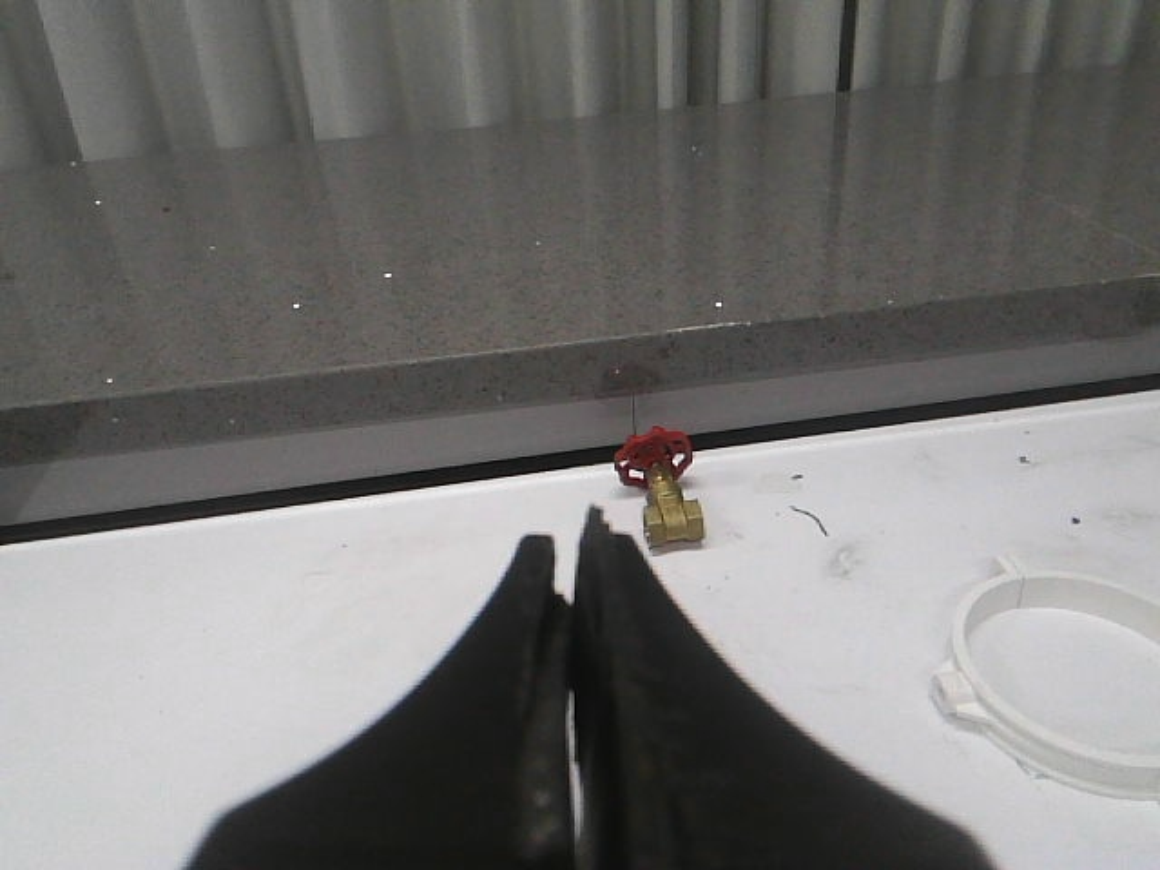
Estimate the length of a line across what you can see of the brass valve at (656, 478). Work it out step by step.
Actual span: about 7.2 cm
Endpoints: (649, 431), (667, 542)
Span in pixels = sqrt((667 - 649)^2 + (542 - 431)^2) = 112 px
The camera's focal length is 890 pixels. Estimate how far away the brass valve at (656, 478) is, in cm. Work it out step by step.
Depth = focal length * actual span / span in pixels = 890 * 7.2 / 112 = 57.2 cm
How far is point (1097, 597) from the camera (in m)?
0.467
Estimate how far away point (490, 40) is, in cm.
108.3
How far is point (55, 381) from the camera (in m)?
0.566
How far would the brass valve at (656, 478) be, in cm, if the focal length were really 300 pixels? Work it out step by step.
Depth = focal length * actual span / span in pixels = 300 * 7.2 / 112 = 19.3 cm
